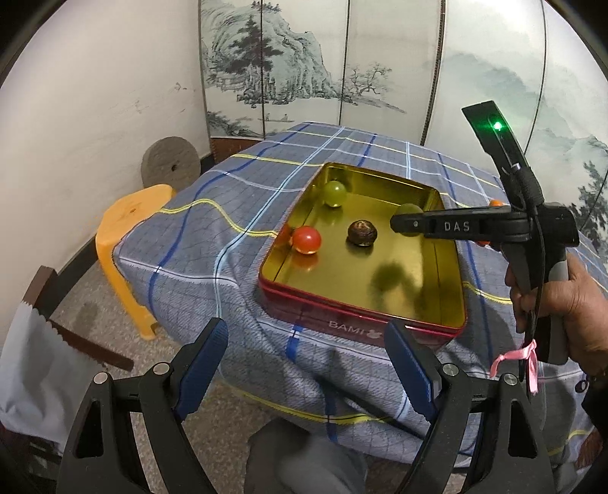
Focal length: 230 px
Find the depth of the green fruit located at x=334, y=191. 30.5 centimeters
Need depth of the red tomato located at x=304, y=237 from the camera. 24.4 centimeters
Report the depth value at the dark brown wrinkled fruit located at x=361, y=232. 26.4 centimeters
